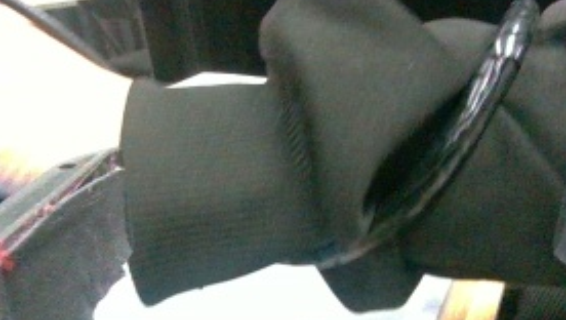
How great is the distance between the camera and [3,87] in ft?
0.481

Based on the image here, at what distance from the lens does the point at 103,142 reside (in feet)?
0.440

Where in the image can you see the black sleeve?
(359,161)

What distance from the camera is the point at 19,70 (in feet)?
0.497

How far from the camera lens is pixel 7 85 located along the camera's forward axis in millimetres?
147
